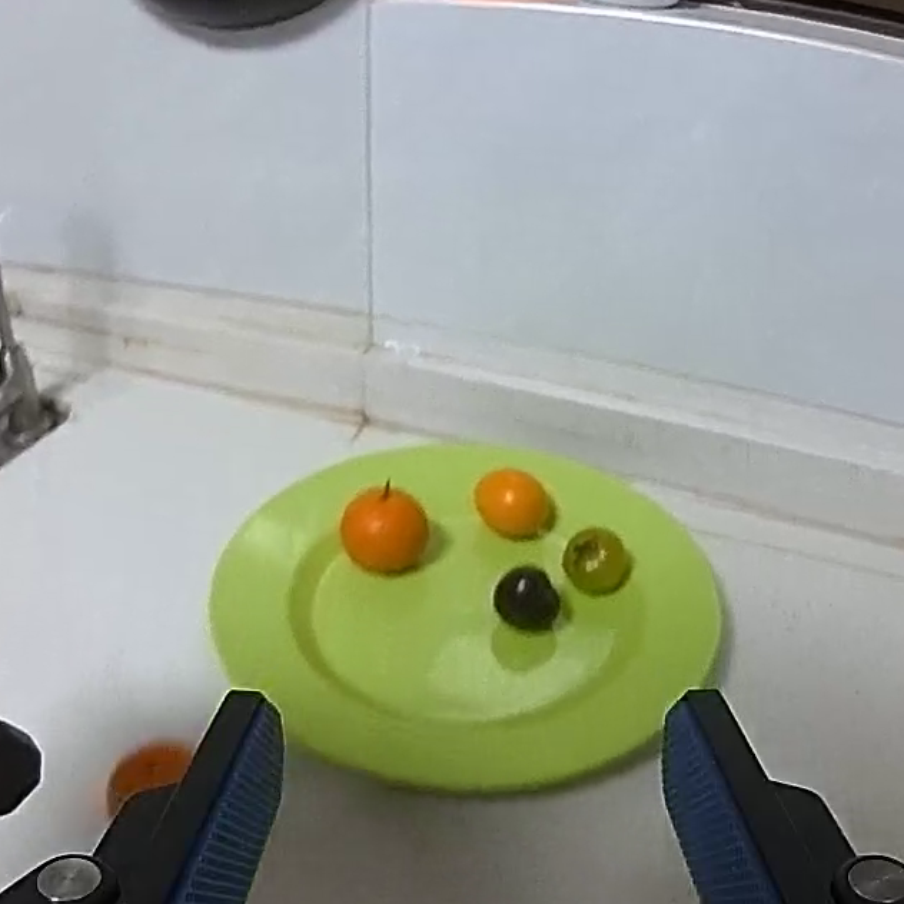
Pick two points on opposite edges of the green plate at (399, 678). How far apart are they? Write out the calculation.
True size ≈ 21.3 cm
Edges: (210, 618), (721, 618)
Apparent size = 721 - 210 = 511 px
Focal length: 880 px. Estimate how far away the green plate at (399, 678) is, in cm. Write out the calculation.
Distance = focal length · true size / apparent size = 880 · 21.3 / 511 = 36.7 cm
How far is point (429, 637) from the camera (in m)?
0.368
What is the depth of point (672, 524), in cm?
41.0
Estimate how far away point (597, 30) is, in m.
0.375
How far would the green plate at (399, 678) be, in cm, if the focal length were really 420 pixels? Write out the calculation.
Distance = focal length · true size / apparent size = 420 · 21.3 / 511 = 17.5 cm
